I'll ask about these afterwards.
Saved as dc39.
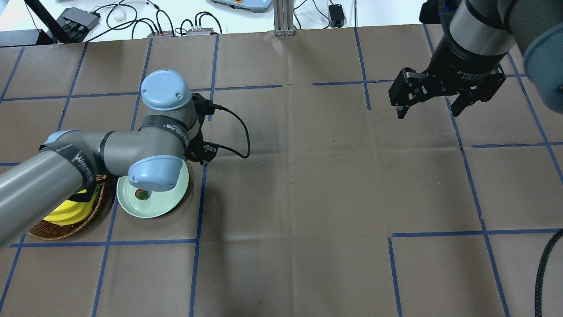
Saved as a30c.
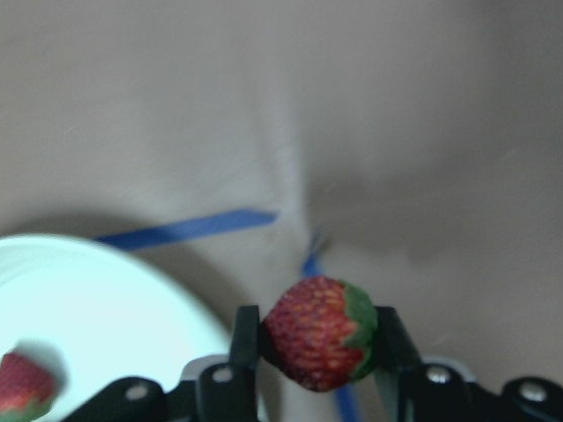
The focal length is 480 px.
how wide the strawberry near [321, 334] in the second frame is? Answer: About 3.3 cm, judging by the image.
